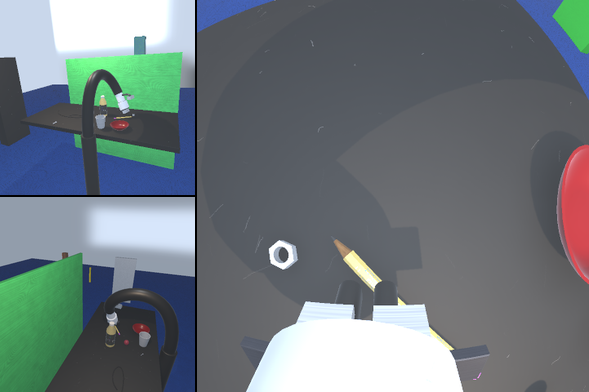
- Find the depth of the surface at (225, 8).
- approximately 104.9 centimeters
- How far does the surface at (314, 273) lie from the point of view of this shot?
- approximately 13.4 centimeters
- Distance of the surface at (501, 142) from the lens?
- approximately 16.7 centimeters
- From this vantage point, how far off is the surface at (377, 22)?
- approximately 18.6 centimeters
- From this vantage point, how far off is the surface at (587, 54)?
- approximately 130.0 centimeters
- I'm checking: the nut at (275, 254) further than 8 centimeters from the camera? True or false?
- true
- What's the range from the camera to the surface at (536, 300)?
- approximately 14.3 centimeters
